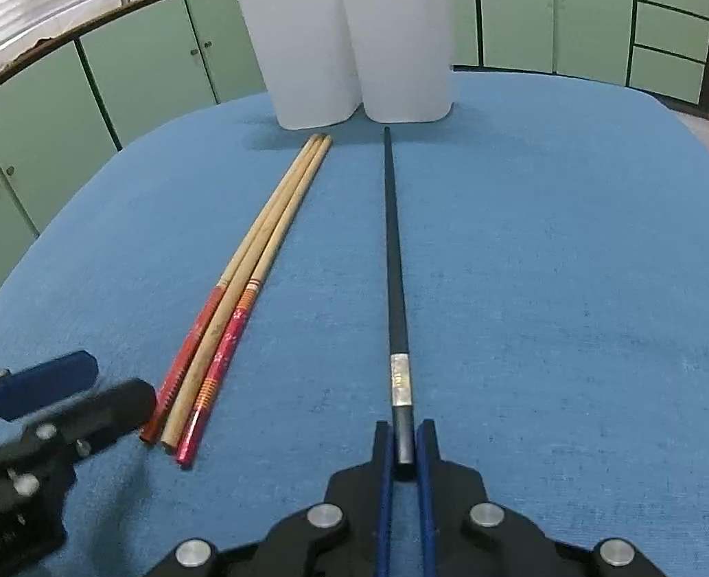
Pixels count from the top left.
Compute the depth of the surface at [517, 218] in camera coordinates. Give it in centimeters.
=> 19.5
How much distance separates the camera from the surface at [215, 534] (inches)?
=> 4.5
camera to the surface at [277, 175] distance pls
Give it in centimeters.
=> 27.2
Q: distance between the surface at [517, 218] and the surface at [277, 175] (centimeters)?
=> 15.7
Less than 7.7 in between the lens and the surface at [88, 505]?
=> yes
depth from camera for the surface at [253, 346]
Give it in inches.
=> 6.6
